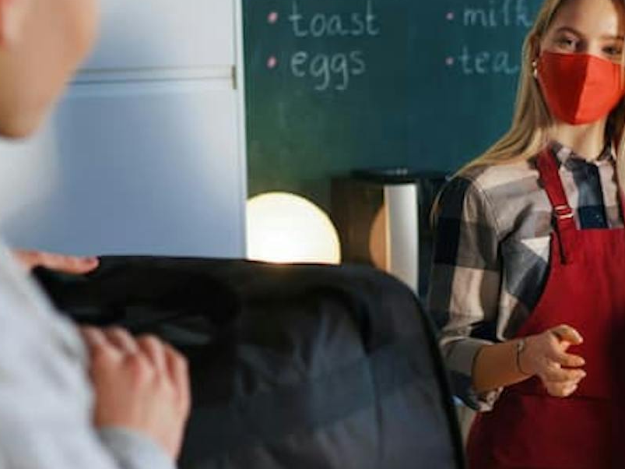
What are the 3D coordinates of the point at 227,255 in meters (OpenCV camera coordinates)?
(-0.18, 0.04, 3.29)

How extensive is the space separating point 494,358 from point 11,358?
1.33m

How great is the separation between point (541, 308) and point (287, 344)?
1.17 meters

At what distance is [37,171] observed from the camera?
3.06 meters

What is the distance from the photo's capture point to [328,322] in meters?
1.06

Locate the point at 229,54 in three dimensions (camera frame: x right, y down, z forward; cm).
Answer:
(-16, -35, 317)

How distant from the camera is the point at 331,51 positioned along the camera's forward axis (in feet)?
12.0

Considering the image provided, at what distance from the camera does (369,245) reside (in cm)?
354

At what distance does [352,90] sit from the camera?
368 cm

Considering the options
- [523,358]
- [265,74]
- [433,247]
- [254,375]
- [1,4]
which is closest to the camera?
[1,4]

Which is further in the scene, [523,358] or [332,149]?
[332,149]

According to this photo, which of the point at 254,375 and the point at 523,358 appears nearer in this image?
the point at 254,375

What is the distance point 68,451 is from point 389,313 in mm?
447

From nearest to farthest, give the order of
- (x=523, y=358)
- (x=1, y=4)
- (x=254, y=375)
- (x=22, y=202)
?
(x=1, y=4) < (x=254, y=375) < (x=523, y=358) < (x=22, y=202)

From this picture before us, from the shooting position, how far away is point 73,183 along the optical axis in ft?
10.2

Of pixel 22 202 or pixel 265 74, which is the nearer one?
pixel 22 202

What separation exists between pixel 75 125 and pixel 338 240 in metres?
0.80

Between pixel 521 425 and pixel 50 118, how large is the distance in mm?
1237

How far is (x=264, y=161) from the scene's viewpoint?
362 cm

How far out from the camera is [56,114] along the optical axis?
306cm

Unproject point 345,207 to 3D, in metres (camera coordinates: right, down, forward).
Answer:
(0.08, -0.06, 3.64)

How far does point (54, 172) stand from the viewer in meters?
3.08

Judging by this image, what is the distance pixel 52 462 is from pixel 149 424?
0.18 m
